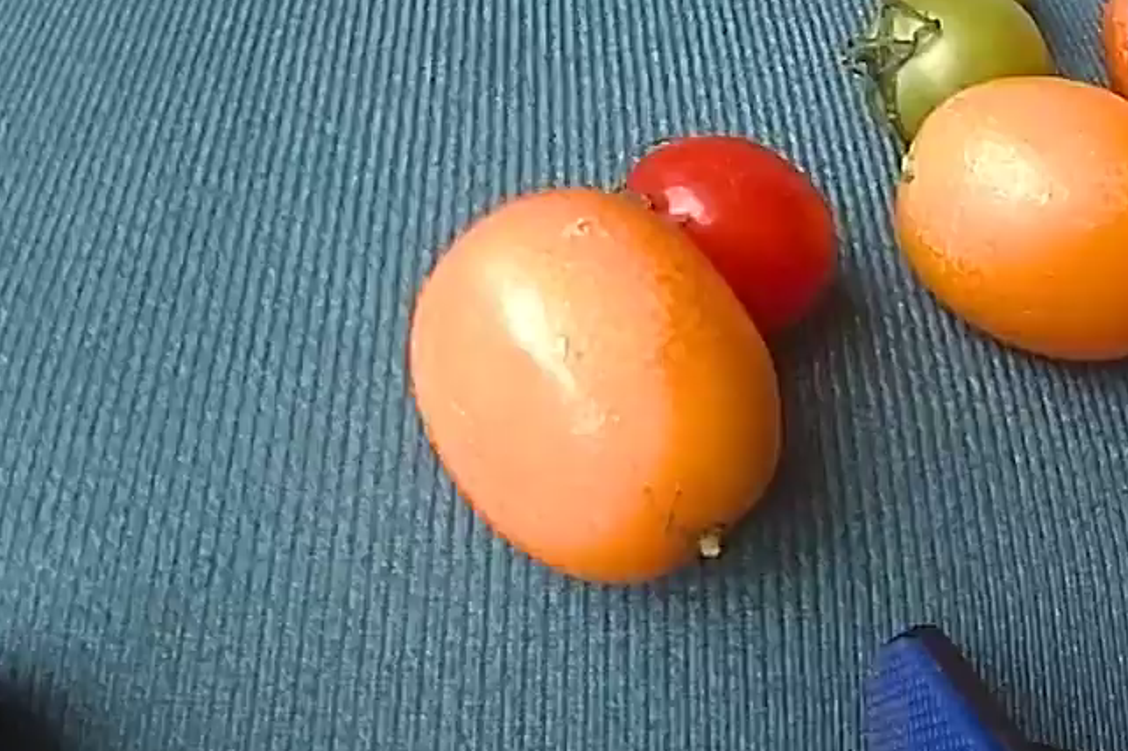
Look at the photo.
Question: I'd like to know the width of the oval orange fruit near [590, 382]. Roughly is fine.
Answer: It measures about 34 millimetres.

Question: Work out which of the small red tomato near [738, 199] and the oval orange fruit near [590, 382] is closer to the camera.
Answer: The oval orange fruit is the nearer one.

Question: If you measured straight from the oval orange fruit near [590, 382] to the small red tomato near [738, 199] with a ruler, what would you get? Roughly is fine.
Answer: I get 37 millimetres.

